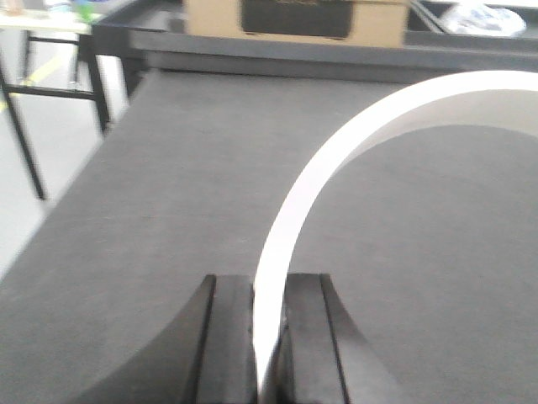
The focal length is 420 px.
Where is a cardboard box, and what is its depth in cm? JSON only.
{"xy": [359, 23], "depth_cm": 89.6}
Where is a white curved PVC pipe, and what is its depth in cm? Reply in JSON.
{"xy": [484, 98], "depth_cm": 14.2}
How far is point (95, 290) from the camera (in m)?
0.439
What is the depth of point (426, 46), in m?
1.121
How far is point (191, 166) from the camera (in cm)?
64.1
